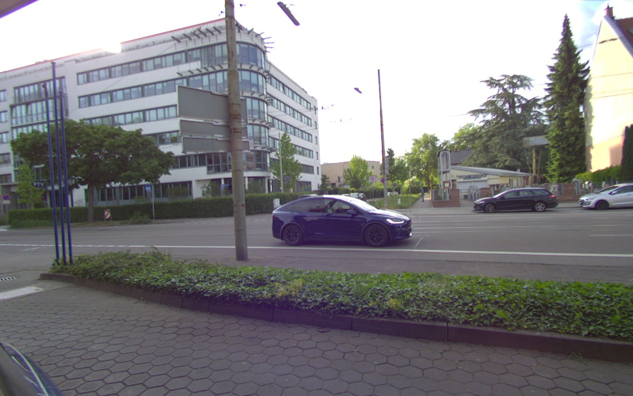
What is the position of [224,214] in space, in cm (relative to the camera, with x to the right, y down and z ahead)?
(-844, 144, 3209)

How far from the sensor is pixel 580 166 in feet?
127

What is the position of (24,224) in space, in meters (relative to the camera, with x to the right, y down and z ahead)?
(-28.64, 2.49, 33.90)

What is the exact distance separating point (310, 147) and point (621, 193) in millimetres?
52877

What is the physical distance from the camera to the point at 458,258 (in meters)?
8.82

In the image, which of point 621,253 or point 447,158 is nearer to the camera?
point 621,253

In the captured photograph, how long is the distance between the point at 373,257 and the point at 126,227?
25.2 m

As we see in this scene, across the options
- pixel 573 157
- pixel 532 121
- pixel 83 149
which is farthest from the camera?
pixel 532 121

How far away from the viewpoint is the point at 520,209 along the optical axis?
74.4ft

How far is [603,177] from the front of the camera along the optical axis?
30.1 m

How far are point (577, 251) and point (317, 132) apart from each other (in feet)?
221

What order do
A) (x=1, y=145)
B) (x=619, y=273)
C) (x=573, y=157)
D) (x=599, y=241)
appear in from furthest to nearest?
(x=1, y=145) → (x=573, y=157) → (x=599, y=241) → (x=619, y=273)

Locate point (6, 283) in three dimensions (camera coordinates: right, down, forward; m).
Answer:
(-7.20, 1.91, 8.01)

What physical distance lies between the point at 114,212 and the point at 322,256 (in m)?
33.5

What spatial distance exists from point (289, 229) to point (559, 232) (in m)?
9.21

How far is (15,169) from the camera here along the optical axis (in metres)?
51.0

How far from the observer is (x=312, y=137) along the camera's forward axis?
233 feet

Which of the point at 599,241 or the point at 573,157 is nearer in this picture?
the point at 599,241

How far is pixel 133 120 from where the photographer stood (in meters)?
44.9

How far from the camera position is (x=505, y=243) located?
10.6 metres

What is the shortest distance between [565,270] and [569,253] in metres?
2.55

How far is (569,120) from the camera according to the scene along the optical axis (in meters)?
38.0

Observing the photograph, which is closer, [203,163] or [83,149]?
[83,149]
